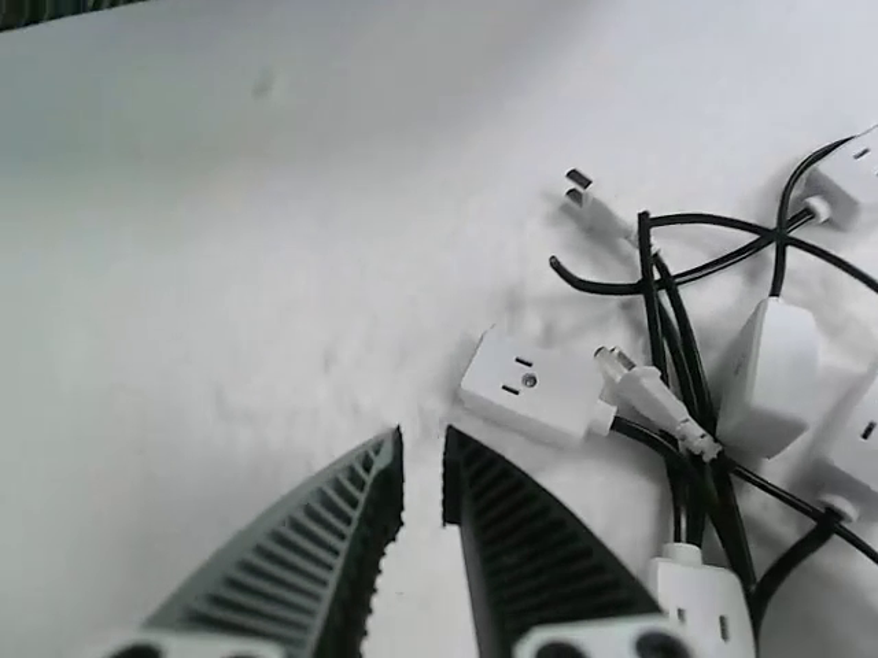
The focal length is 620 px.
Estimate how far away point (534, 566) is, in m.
0.094
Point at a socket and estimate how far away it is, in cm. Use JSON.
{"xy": [528, 391], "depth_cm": 22.8}
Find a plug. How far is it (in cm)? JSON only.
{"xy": [631, 377], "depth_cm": 22.2}
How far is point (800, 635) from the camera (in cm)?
19.1
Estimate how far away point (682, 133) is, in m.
0.295
